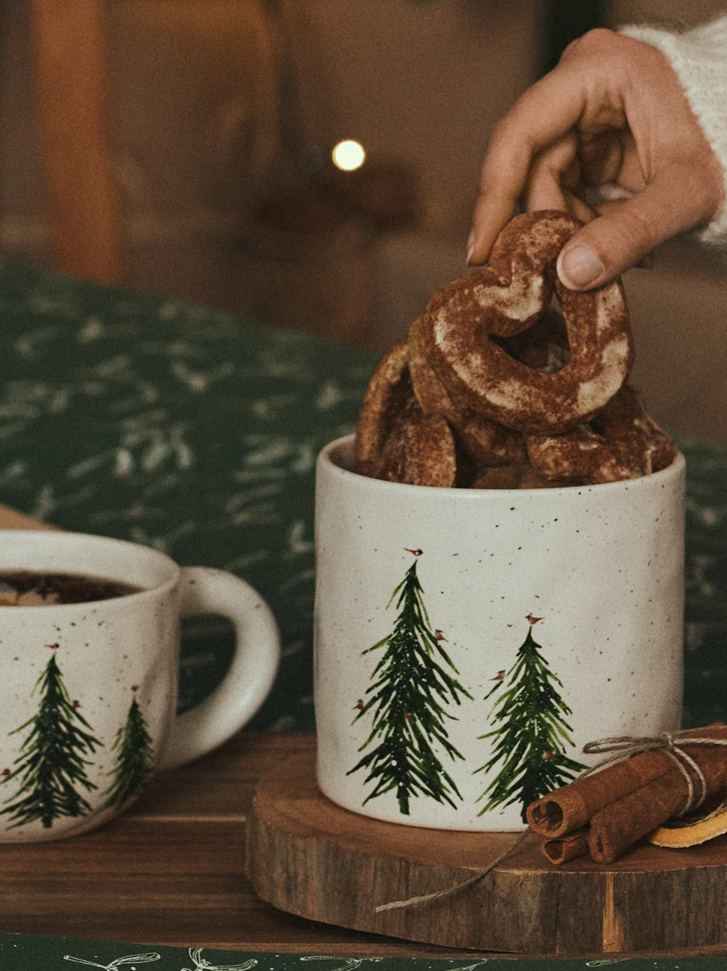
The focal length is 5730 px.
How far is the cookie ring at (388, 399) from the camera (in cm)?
178.5
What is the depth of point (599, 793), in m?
1.717
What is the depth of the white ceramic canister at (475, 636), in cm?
173.6
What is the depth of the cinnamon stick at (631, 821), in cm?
171.0
